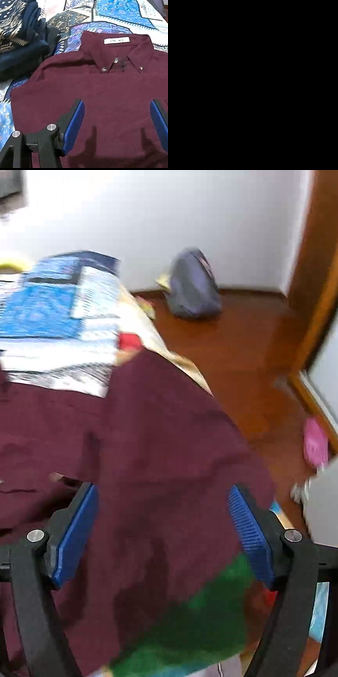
What's the range from the camera to the maroon shirt at (117, 85)?
=> 25.0 centimetres
What's the range from the camera to the bed at (117, 3)?
=> 48.2 centimetres
What's the range from the camera to the surface at (101, 99)?
=> 23.0 centimetres
What's the range from the camera to the surface at (127, 112)?
=> 20.8 centimetres
What's the range from the camera to the surface at (77, 63)?
=> 28.2 centimetres
